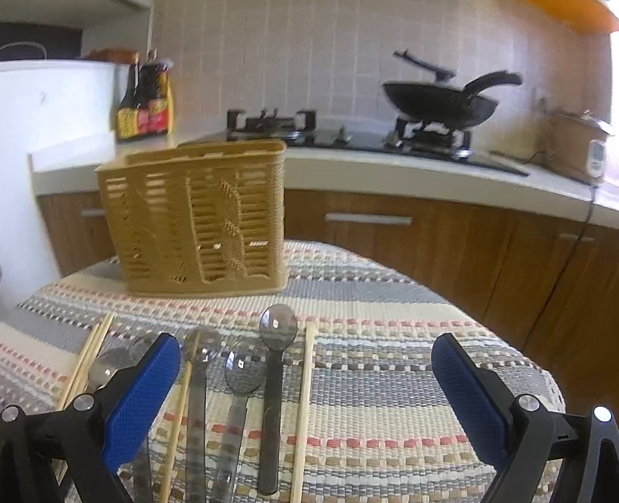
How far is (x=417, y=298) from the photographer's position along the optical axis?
307 millimetres

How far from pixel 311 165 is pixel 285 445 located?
37.3 cm

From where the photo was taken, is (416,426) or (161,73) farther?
(161,73)

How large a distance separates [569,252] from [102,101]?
1.248 m

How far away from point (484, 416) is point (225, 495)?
0.506 feet

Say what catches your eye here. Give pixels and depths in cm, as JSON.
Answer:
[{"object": "tan slotted utensil basket", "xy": [200, 224], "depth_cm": 27.0}, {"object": "wok", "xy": [440, 101], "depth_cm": 57.9}, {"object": "kitchen counter", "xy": [410, 163], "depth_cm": 46.0}, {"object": "striped woven mat", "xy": [386, 399], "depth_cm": 20.3}]

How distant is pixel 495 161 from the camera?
25.44 inches

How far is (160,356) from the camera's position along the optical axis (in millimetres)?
92

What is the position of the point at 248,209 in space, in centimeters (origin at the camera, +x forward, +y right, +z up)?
(27.2, -5.4, 3.7)

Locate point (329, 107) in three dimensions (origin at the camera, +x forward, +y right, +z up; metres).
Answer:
(0.940, 0.064, 0.474)

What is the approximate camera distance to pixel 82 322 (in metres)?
0.254

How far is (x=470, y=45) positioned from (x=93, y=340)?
1267mm

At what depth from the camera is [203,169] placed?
245 mm

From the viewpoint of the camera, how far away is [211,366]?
8.94 inches

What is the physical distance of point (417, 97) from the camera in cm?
60.9

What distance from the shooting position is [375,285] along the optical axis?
12.87 inches

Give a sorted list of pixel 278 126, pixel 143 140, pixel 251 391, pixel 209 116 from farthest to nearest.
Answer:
1. pixel 209 116
2. pixel 143 140
3. pixel 278 126
4. pixel 251 391

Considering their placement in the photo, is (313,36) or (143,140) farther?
(313,36)
